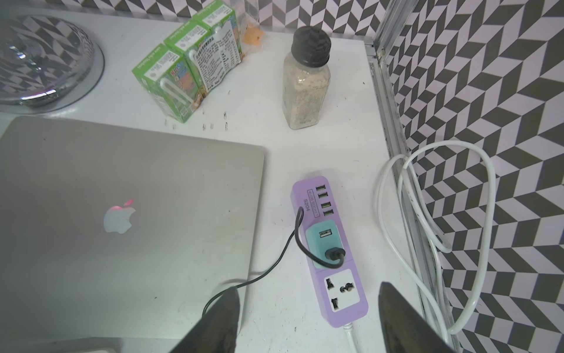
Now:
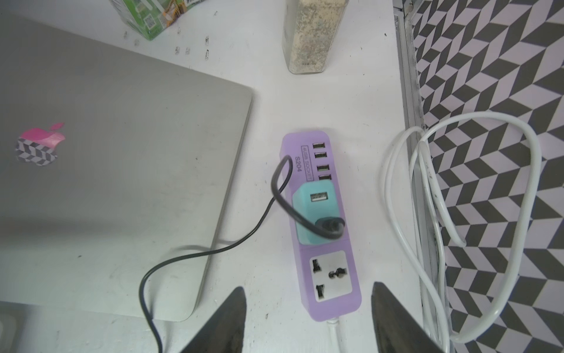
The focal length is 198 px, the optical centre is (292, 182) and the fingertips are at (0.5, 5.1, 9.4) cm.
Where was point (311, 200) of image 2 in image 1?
[320, 237]
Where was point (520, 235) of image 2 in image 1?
[485, 239]
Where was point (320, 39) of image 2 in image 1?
[312, 106]
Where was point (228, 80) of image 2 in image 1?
[244, 143]
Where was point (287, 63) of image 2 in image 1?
[288, 122]
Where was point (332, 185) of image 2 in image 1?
[334, 222]
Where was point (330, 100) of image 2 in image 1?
[325, 145]
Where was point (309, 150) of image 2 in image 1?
[314, 192]
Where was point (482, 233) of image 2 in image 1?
[465, 238]
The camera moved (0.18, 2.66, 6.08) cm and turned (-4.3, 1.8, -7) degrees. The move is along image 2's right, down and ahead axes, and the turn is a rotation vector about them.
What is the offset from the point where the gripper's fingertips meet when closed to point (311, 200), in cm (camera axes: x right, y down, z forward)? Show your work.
In image 1: (320, 237)
Lens distortion: small, but non-square pixels can throw off triangulation
Estimated depth ~ 14.0 cm
Right of the camera = (x - centre x) * depth / focal length = (311 - 292) * 14.0 / 198 = 1.3 cm
Down from the camera = (y - centre y) * depth / focal length = (200 - 182) * 14.0 / 198 = 1.3 cm
From the fingertips = (right, down, depth) - fingertips = (1.3, 1.3, 14.0) - (0.5, 5.1, 9.4) = (0.8, -3.8, 4.6) cm
Between the fingers? no
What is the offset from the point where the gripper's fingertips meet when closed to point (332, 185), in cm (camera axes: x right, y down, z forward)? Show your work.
In image 1: (334, 222)
Lens distortion: small, but non-square pixels can throw off triangulation
Estimated depth ~ 14.7 cm
Right of the camera = (x - centre x) * depth / focal length = (332 - 292) * 14.7 / 198 = 3.0 cm
Down from the camera = (y - centre y) * depth / focal length = (185 - 182) * 14.7 / 198 = 0.2 cm
From the fingertips = (right, down, depth) - fingertips = (3.0, 0.2, 14.7) - (0.5, 5.1, 9.4) = (2.5, -4.9, 5.3) cm
Between the fingers? no
